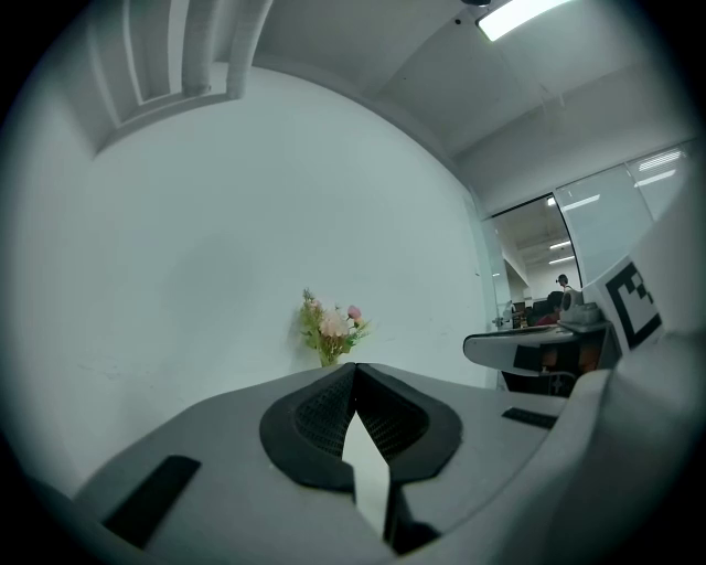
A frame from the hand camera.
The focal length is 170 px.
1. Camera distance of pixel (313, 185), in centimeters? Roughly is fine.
Around 55 cm
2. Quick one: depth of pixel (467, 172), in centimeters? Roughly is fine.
Around 203 cm
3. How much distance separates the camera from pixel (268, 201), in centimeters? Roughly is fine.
Around 45 cm
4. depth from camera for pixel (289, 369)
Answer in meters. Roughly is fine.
Around 0.41 m
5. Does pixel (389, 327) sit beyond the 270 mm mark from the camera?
Yes
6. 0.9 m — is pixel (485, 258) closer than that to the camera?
No
